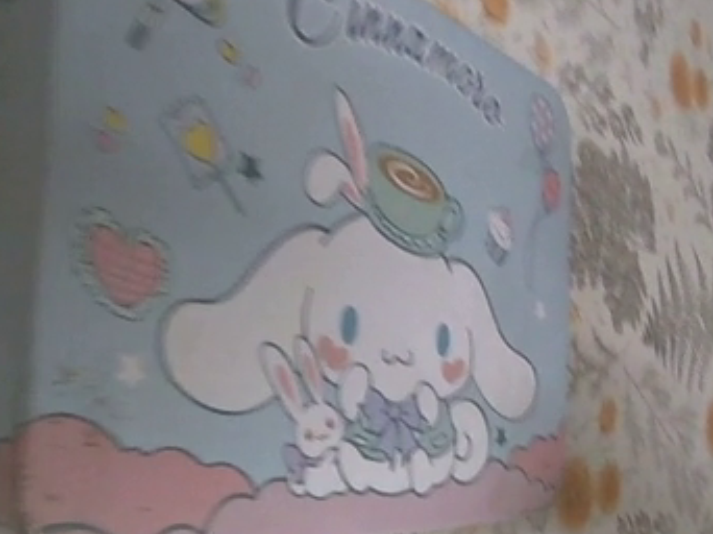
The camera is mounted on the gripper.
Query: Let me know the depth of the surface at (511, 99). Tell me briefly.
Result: I'd estimate 9.2 inches.
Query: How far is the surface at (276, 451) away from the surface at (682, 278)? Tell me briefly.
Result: About 17.7 inches apart.
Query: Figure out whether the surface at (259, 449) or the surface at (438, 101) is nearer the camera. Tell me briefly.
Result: The surface at (259, 449) is in front.
